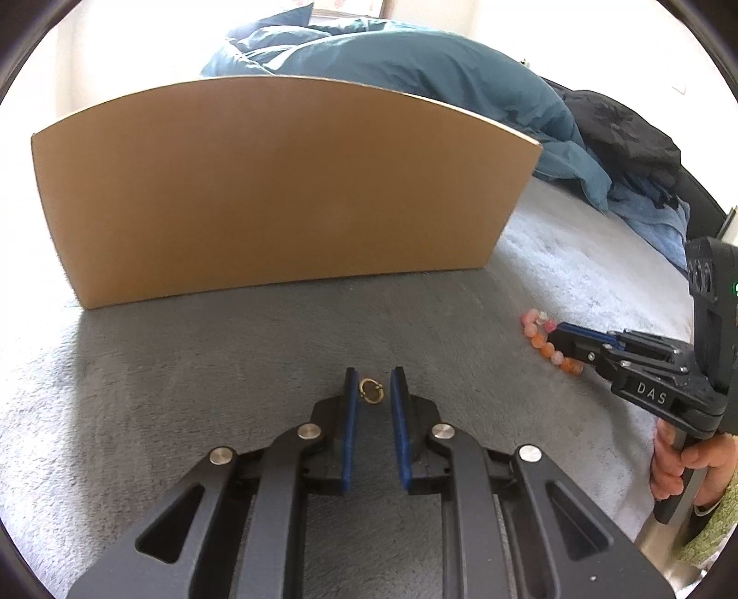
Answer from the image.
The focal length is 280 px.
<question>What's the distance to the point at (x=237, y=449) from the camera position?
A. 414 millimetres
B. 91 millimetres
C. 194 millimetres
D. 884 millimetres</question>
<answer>B</answer>
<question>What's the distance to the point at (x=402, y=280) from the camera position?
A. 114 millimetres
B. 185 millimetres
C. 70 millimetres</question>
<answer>B</answer>
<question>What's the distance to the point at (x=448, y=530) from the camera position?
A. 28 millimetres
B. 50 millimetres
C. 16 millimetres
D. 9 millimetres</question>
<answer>B</answer>
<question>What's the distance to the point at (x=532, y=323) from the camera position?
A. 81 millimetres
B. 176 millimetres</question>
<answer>B</answer>
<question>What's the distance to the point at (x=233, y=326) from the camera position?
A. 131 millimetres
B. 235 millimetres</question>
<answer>A</answer>
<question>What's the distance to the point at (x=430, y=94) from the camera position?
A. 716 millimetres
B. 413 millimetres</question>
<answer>B</answer>
